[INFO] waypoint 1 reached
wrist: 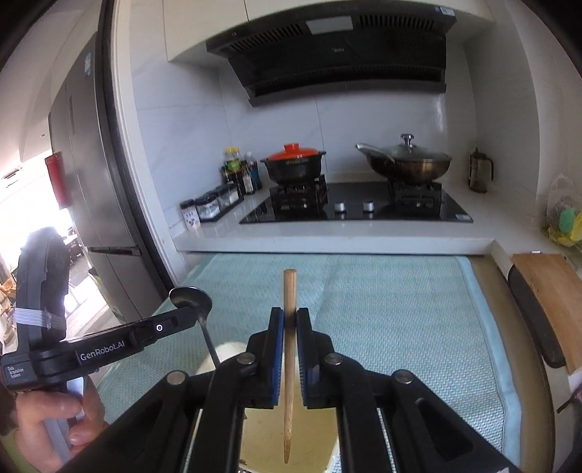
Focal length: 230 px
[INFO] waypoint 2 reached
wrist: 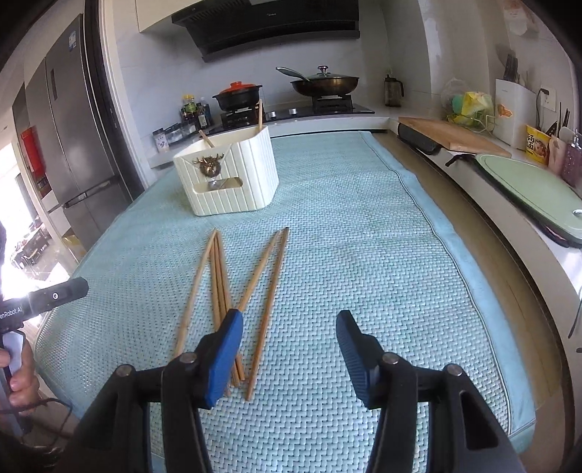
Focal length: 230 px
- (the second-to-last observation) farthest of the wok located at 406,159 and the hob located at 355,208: The hob.
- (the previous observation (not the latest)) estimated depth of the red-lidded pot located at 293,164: 76.0 centimeters.
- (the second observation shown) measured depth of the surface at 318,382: 15.5 centimeters.
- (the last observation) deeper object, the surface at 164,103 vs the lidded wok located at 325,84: The surface at 164,103.
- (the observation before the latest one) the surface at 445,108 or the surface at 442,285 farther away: The surface at 445,108.
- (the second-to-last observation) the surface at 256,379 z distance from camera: 7.1 centimeters.
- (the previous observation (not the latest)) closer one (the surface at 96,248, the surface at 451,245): The surface at 451,245.
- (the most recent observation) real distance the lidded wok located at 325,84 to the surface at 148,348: 102.2 centimeters.
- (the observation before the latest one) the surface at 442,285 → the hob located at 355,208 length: 37.5 centimeters.
